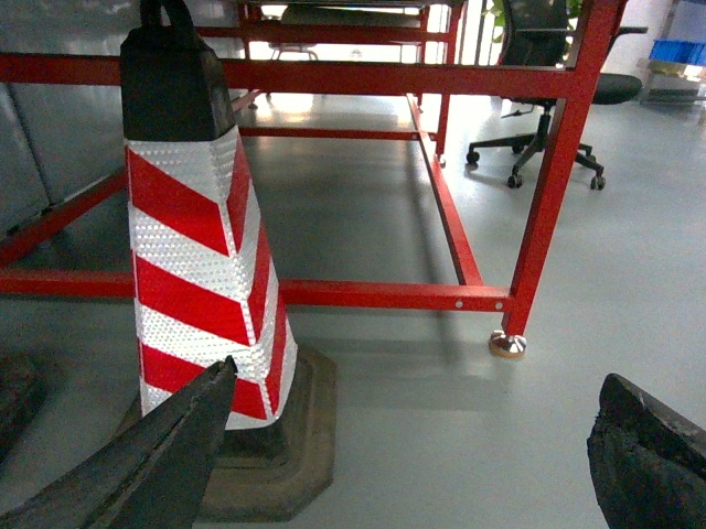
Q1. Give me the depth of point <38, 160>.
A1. It's about 132.5 cm away.

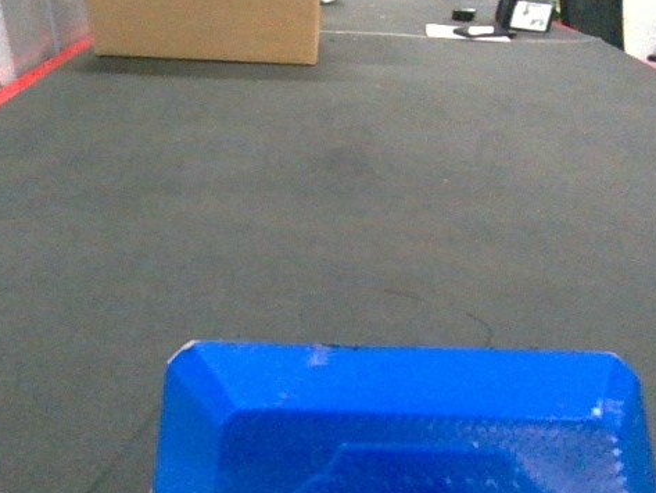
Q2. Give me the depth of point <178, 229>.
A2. It's about 57.2 cm away.

